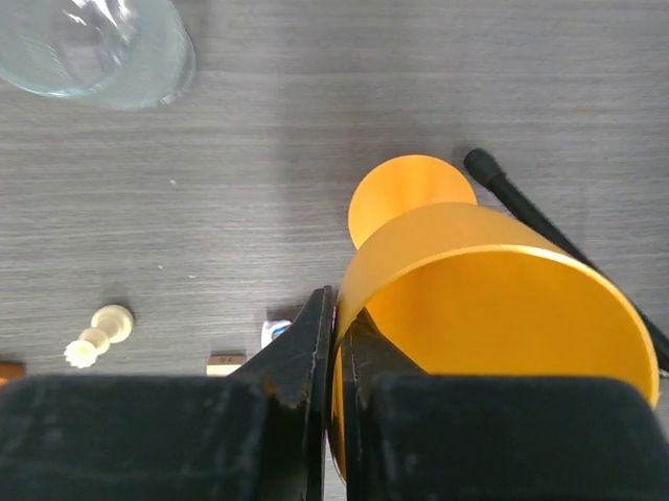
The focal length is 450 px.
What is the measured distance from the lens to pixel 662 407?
36.8cm

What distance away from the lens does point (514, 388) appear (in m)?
0.033

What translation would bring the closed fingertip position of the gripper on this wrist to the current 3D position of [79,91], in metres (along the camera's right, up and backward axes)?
(-0.098, 0.079, -0.025)

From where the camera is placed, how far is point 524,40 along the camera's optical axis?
0.959 feet

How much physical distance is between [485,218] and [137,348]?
0.275 m

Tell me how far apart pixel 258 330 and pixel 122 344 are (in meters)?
0.094

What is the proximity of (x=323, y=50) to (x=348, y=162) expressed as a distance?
2.80 inches

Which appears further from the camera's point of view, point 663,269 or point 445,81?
point 663,269

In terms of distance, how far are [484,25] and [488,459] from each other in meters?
0.316

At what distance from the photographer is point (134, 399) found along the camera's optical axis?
0.033 meters

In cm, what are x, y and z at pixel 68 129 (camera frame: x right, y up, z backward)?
(-16.5, 7.5, -28.2)

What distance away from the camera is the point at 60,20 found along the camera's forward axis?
0.610 feet

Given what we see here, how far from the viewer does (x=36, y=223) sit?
293mm

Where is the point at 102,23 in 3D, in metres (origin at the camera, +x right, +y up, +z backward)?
(-0.094, 0.092, -0.185)

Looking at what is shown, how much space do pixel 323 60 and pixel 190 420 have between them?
28.5cm

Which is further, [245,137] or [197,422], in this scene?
[245,137]

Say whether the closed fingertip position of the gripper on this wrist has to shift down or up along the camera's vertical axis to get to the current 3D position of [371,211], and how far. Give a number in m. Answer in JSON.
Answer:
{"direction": "up", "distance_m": 0.040}

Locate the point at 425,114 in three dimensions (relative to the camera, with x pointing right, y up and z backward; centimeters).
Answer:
(6.1, 9.0, -29.7)

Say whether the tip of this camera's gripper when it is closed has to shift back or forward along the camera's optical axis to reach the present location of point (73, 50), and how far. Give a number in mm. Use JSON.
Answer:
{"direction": "forward", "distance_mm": 33}

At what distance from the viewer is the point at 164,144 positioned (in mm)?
289

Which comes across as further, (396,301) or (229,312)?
(229,312)

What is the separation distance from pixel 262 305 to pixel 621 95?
288 millimetres

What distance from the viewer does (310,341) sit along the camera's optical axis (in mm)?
99

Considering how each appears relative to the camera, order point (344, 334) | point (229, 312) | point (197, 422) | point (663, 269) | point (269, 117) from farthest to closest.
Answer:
point (663, 269)
point (229, 312)
point (269, 117)
point (344, 334)
point (197, 422)

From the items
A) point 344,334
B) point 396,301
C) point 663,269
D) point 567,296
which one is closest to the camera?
point 344,334

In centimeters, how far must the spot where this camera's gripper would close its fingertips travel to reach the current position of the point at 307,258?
16.4

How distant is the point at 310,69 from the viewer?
28.6cm
